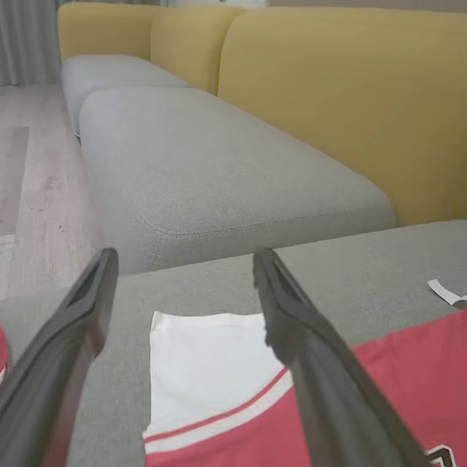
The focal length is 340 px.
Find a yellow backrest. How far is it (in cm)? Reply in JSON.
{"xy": [432, 98], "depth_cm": 65.2}
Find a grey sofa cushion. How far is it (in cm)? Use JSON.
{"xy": [215, 188], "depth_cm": 64.7}
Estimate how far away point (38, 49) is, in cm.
305.4
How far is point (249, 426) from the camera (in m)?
0.251
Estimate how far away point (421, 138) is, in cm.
68.3
